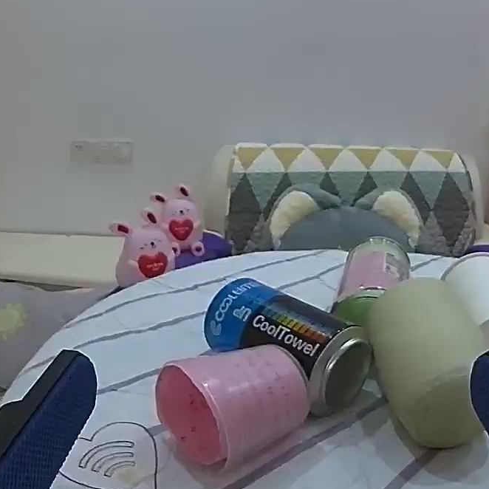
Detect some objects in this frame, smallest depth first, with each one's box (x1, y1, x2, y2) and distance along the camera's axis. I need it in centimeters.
- pink plastic cup: [155, 346, 310, 465]; 21.4 cm
- pale green cup: [366, 278, 488, 448]; 25.2 cm
- black CoolTowel can: [204, 278, 372, 415]; 26.3 cm
- pink and green can: [332, 237, 410, 326]; 37.2 cm
- pink pig plush toy: [110, 208, 179, 287]; 79.1 cm
- pink pig plush toy: [151, 184, 205, 256]; 102.5 cm
- gray pillow: [277, 207, 412, 252]; 104.2 cm
- blue pillow: [175, 231, 233, 270]; 112.0 cm

